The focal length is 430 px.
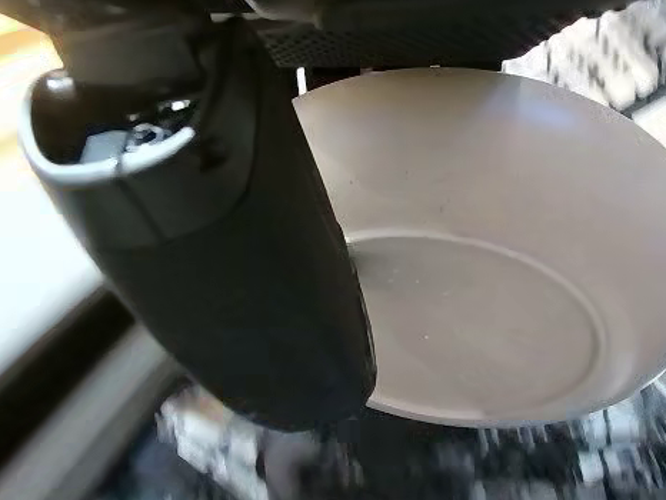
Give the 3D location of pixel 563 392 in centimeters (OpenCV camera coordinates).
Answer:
(7.2, 4.4, 13.2)

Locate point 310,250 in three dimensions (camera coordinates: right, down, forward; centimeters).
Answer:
(-0.4, 0.0, 7.1)

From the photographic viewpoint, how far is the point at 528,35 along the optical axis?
0.061 metres

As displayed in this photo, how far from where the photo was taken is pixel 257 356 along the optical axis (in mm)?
81

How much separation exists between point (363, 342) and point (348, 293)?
0.71 inches

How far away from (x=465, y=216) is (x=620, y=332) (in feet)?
0.180

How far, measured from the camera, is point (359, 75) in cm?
9.4

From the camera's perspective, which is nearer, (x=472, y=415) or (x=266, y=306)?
(x=266, y=306)

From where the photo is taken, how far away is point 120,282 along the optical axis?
0.218ft

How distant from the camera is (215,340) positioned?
0.248 ft

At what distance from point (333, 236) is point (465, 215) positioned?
0.032 metres

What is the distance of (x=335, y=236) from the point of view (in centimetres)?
8.0

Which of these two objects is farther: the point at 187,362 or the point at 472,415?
the point at 472,415

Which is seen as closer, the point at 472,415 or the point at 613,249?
the point at 613,249

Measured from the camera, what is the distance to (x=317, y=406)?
9.8 centimetres

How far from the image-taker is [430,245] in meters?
0.098

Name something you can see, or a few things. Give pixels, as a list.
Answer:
- dishwasher rack (505, 499)
- plate (516, 272)

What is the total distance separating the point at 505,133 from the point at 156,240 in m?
0.071
